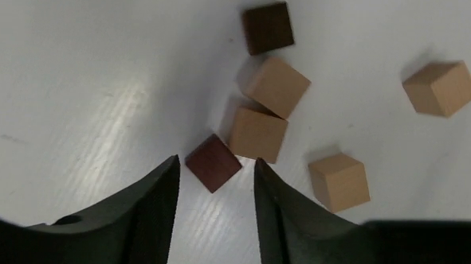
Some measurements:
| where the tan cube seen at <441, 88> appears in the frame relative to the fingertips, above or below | Above |
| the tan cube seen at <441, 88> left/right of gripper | Right |
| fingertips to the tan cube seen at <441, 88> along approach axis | 78 millimeters |
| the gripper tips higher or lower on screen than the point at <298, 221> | Higher |
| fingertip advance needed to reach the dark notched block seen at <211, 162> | 35 millimeters |
